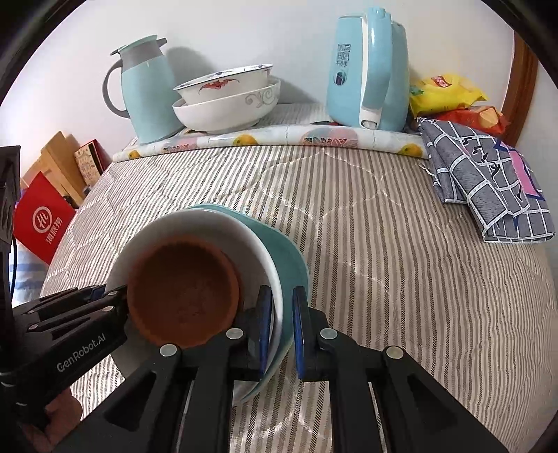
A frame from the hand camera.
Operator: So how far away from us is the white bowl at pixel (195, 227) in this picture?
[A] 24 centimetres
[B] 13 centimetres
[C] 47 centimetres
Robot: [B]
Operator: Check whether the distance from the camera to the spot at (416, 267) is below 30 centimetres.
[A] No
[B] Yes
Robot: [B]
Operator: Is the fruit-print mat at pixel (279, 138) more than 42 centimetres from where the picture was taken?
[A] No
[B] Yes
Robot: [A]
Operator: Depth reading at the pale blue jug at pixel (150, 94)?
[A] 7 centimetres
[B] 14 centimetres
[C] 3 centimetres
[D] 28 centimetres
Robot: [D]
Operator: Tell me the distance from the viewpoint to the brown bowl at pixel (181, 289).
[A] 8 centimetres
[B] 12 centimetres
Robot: [B]
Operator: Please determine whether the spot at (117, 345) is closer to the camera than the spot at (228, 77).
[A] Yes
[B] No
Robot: [A]
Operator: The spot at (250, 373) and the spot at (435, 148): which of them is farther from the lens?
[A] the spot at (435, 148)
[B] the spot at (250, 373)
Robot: [A]
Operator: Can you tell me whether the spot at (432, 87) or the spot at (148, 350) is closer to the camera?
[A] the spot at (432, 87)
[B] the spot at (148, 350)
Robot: [B]
